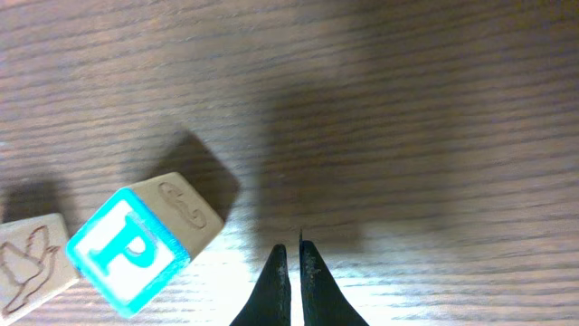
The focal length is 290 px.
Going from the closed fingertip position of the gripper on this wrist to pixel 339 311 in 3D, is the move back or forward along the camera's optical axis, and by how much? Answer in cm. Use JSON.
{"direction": "back", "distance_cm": 3.9}

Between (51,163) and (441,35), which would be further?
(51,163)

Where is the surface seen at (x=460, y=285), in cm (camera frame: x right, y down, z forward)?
(6.2, 4.4, 10.3)

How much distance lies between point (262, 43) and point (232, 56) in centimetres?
1.2

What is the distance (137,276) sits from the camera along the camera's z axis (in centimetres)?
8.3

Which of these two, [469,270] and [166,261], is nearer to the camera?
[166,261]

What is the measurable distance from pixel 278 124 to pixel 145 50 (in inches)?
2.25

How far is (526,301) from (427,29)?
99 mm

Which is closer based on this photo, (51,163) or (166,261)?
(166,261)

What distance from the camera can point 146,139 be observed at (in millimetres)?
112

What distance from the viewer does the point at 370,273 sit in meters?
0.11

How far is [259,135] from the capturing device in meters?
0.11

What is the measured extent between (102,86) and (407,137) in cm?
11.4

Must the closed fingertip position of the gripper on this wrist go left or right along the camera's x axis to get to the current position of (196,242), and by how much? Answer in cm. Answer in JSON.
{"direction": "left", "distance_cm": 2.7}

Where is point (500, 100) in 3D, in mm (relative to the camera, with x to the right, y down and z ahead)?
(70, -20, 95)

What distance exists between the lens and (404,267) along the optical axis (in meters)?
0.10

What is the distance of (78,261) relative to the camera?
0.09 m

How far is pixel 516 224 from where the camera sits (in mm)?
99

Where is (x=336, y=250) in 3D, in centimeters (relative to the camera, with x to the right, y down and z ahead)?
(1.8, 3.2, 10.7)

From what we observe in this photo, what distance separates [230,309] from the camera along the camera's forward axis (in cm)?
11.5

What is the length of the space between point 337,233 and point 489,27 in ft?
0.28

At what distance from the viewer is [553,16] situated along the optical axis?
91mm

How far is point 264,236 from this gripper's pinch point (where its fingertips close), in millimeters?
18

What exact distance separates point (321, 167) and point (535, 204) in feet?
0.24

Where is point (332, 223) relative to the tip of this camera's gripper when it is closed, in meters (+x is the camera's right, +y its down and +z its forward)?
(0.017, -0.013, 0.011)
